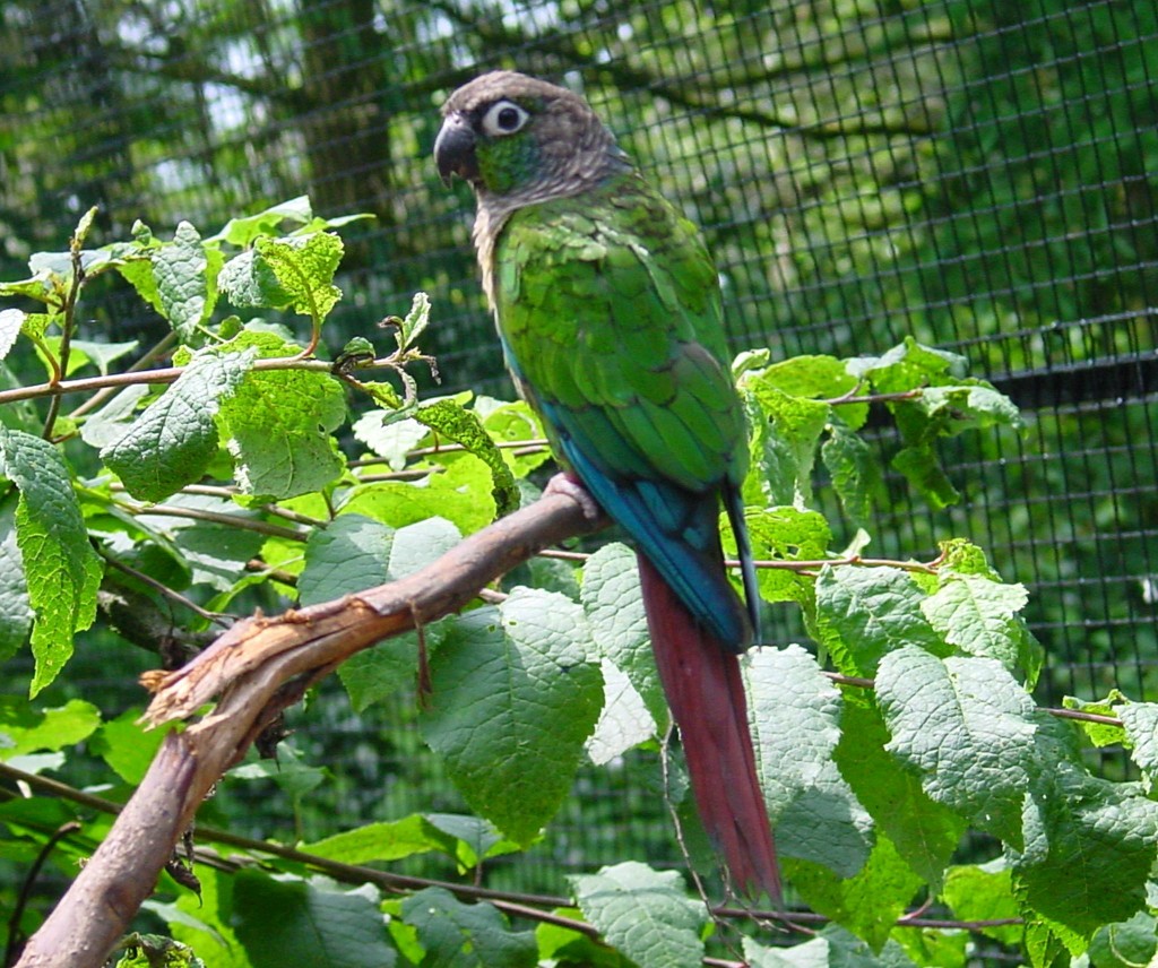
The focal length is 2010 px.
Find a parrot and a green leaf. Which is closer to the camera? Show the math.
Parrot: at (625, 400), depth ≈ 59.4 cm
Green leaf: at (515, 707), depth ≈ 50.0 cm
Depths: 50.0 < 59.4
Answer: green leaf
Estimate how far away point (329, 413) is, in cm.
53.1
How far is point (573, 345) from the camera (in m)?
0.610
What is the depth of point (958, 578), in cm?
53.1
